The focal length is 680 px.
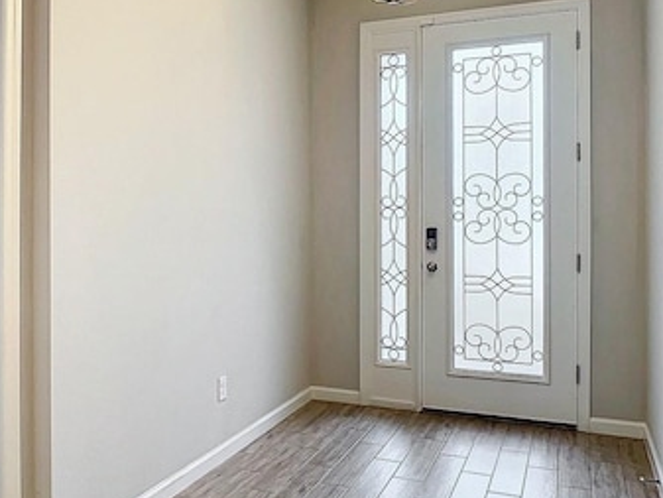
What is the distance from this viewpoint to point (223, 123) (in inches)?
141

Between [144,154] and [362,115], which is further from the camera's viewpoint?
[362,115]

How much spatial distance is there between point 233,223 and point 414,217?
132 centimetres

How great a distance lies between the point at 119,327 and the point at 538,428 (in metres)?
2.68

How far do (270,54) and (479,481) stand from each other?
2.66 m

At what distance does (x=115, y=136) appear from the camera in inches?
106

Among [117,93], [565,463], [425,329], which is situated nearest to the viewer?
[117,93]

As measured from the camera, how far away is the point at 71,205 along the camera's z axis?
2.45m

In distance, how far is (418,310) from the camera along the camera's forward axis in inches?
178

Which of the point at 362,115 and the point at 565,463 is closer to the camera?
the point at 565,463

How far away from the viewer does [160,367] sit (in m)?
3.06

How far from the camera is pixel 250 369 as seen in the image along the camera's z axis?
395 cm

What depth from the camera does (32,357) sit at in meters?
2.40

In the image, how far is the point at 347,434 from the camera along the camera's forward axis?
4.07 metres

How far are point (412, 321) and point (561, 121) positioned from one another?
1.56 m

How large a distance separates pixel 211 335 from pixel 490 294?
184 centimetres

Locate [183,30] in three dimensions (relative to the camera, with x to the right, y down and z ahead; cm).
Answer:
(-71, -105, 318)

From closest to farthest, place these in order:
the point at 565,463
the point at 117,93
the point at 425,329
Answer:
1. the point at 117,93
2. the point at 565,463
3. the point at 425,329

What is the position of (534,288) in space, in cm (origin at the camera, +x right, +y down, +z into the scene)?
(123, 23, 429)

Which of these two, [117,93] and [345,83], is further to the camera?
[345,83]

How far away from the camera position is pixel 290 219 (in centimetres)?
446

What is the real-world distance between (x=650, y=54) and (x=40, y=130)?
314cm

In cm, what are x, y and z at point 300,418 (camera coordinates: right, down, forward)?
(-21, 107, 439)
